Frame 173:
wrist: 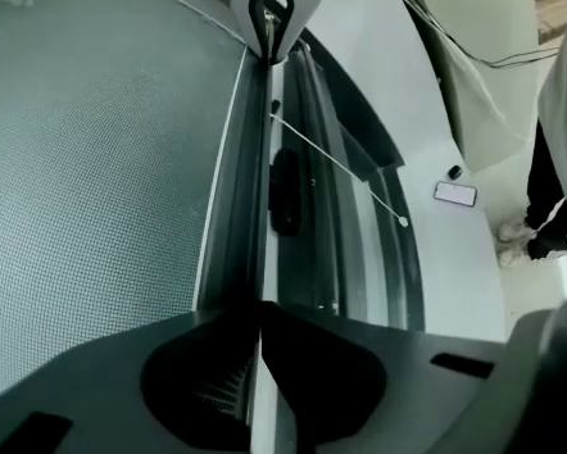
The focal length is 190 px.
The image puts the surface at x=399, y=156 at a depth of 81.0 cm.
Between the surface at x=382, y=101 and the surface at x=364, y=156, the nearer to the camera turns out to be the surface at x=382, y=101.
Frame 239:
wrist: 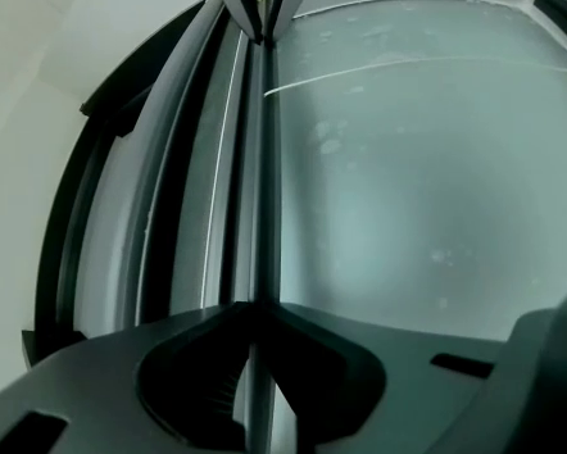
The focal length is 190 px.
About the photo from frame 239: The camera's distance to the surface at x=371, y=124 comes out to 16.8 cm.
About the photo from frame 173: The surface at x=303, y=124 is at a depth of 26.9 cm.
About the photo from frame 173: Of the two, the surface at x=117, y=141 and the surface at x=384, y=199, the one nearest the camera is the surface at x=117, y=141.
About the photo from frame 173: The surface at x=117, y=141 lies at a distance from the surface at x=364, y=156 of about 86.3 cm.
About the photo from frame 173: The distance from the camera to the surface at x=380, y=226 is 80.6 cm.
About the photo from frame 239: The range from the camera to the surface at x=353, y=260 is 15.5 cm.
